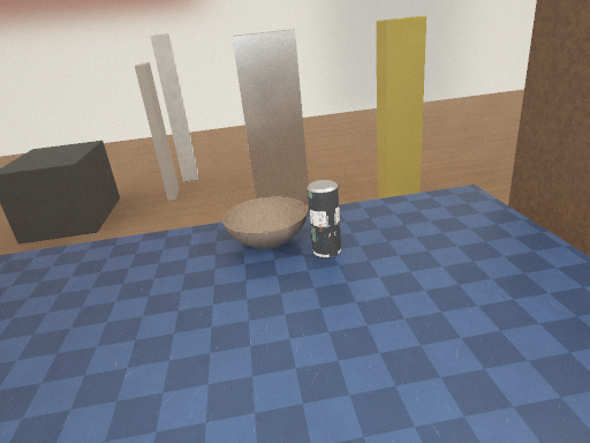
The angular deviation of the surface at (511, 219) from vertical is 90 deg.
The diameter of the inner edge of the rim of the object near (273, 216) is 6.4 in.
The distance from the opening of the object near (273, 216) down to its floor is 2.2 in.
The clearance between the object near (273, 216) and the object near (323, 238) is 0.8 in.
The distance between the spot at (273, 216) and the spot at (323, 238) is 7.2 in.
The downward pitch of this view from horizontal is 25 deg.
